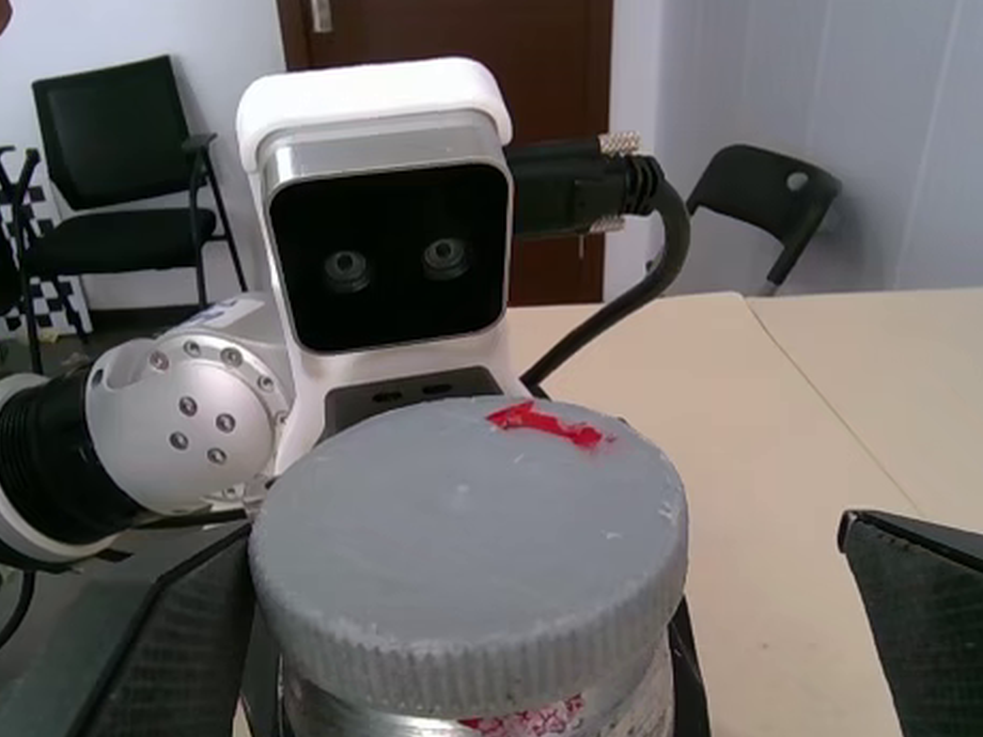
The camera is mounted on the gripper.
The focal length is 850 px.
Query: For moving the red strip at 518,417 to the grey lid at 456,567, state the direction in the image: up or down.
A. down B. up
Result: A
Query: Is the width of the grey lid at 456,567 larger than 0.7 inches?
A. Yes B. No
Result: A
